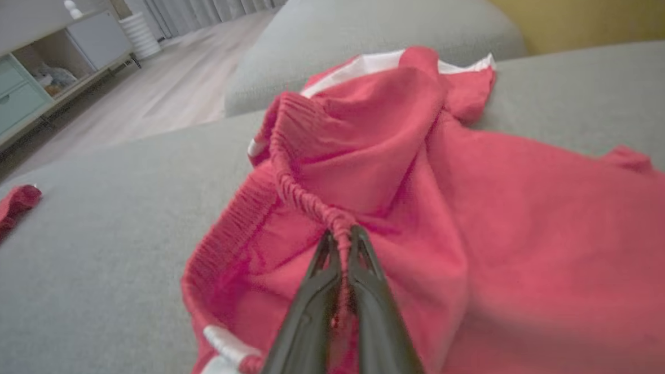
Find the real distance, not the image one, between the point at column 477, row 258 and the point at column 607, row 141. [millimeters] 128 millimeters
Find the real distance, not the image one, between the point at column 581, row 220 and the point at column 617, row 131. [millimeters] 102 millimeters
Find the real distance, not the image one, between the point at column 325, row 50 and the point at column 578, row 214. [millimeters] 483 millimeters
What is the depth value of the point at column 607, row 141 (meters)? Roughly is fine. 0.16 meters
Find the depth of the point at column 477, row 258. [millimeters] 118 millimeters
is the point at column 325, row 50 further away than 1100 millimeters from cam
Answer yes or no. No
